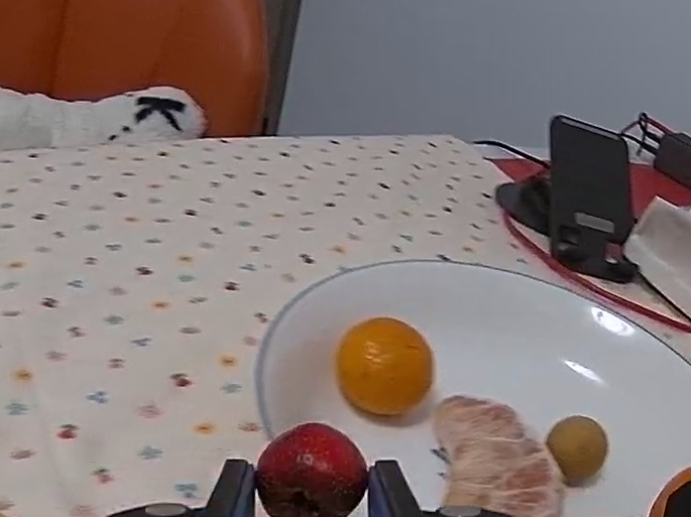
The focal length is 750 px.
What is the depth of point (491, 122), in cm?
126.4
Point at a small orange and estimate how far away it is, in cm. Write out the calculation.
Position in the image: (381, 361)
Edges: (384, 316), (384, 415)
Size in the image = 415 − 316 = 99 px
Actual size ≈ 3.8 cm
Depth = focal length × actual size / size in the image = 750 × 3.8 / 99 = 28.8 cm
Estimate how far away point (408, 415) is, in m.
0.30
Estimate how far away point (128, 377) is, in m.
0.30
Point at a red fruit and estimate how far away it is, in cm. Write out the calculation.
Position in the image: (309, 471)
Edges: (268, 513), (353, 442)
Size in the image = √((353 − 268)² + (513 − 442)²) = 111 px
Actual size ≈ 2.3 cm
Depth = focal length × actual size / size in the image = 750 × 2.3 / 111 = 15.5 cm
